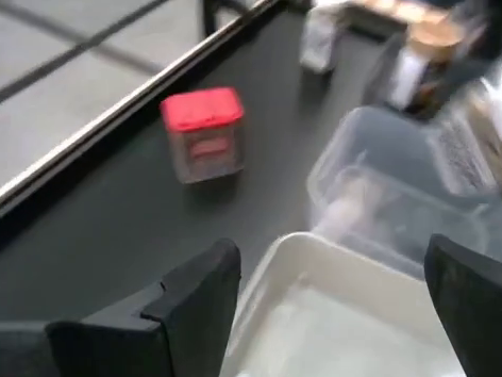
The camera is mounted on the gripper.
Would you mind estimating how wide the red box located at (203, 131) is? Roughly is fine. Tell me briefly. Looks like 0.07 meters.
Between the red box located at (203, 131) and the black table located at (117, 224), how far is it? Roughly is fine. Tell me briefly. I'd say 0.12 meters.
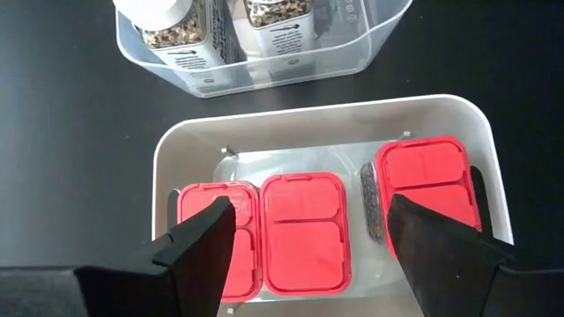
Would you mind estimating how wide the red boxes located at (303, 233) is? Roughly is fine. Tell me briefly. Looks like 0.05 meters.
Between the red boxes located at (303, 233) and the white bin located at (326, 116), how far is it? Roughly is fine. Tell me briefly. I'd say 0.07 meters.
